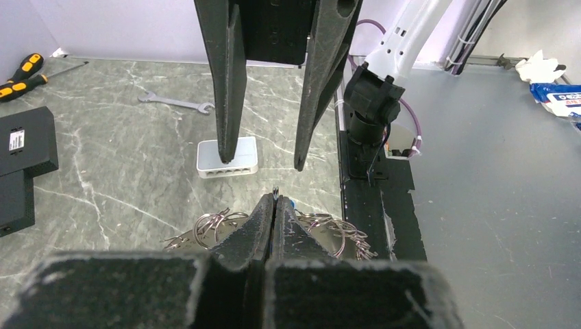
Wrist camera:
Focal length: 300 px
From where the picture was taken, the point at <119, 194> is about 49 cm away.
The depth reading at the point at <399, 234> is 45 cm.
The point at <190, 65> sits 72 cm from the camera.
